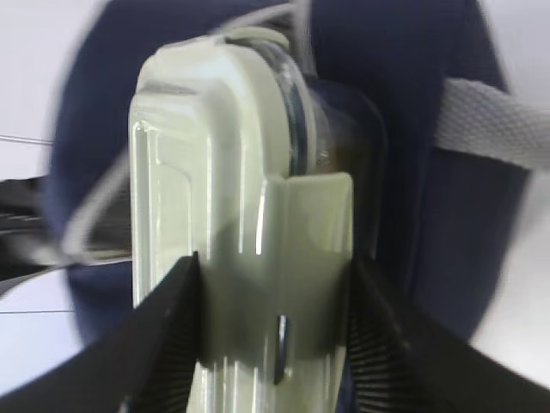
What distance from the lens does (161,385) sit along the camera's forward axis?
2.90 inches

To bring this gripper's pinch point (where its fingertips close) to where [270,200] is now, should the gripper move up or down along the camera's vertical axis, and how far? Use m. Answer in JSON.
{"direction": "up", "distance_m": 0.023}

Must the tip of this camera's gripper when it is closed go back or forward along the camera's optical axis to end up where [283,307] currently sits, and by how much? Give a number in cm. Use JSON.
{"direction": "back", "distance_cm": 2.6}

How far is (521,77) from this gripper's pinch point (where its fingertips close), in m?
0.191

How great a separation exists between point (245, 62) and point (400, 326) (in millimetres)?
67

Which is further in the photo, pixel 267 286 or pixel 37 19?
pixel 37 19

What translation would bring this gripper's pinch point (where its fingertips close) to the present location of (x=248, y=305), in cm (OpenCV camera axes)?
(-0.5, 0.1, -2.3)

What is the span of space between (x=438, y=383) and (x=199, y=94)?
3.15 inches

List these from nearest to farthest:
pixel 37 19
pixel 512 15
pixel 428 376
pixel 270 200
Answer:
pixel 428 376
pixel 270 200
pixel 512 15
pixel 37 19

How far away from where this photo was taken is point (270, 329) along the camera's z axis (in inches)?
3.76

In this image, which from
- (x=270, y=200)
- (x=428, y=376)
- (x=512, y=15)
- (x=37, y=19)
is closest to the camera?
(x=428, y=376)

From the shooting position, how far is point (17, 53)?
2.276 ft

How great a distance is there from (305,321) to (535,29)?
0.888 feet

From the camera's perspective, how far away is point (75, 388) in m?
0.061

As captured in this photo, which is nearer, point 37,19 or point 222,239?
point 222,239

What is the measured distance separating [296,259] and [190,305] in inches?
1.03

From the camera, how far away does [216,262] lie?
0.336ft

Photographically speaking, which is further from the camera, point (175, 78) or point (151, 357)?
point (175, 78)

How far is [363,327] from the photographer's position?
9.5cm

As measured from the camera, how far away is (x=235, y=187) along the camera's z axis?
0.317 ft

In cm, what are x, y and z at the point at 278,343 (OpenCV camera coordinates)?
(0.0, 3.5, 9.6)

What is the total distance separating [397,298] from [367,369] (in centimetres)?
1.7

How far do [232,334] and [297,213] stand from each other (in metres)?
0.035

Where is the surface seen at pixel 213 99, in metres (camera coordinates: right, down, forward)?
(-0.015, -0.022, 0.100)

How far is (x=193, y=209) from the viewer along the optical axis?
0.109 m

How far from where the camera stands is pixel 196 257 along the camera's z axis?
11.0 cm

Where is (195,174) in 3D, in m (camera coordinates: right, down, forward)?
(-0.021, -0.004, 0.106)
